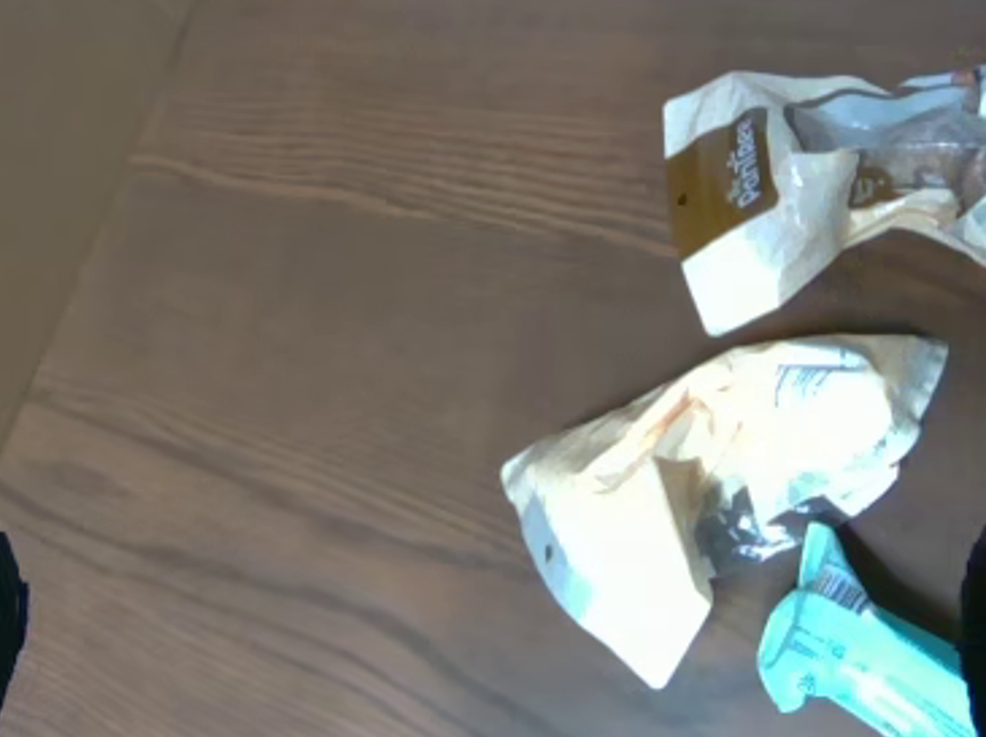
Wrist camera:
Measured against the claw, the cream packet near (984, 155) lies right.
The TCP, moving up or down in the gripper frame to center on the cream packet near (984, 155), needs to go 5 cm down.
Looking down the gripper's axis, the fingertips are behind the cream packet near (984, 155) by 30 cm.
